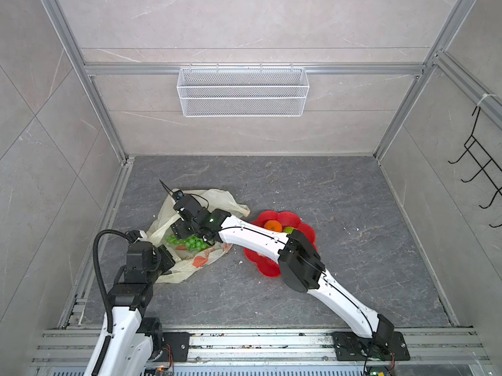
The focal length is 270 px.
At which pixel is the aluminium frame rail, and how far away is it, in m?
(127, 161), 1.239 m
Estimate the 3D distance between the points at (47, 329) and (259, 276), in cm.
64.4
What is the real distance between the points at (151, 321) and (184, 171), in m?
0.635
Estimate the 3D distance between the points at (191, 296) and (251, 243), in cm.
33.7
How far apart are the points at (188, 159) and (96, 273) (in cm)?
71.4
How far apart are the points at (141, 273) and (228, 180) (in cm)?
59.1
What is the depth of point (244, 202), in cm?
107.2
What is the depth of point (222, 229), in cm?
68.7
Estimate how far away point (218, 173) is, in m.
1.165
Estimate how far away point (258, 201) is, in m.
1.073
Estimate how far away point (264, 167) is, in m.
1.191
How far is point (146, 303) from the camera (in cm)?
58.5
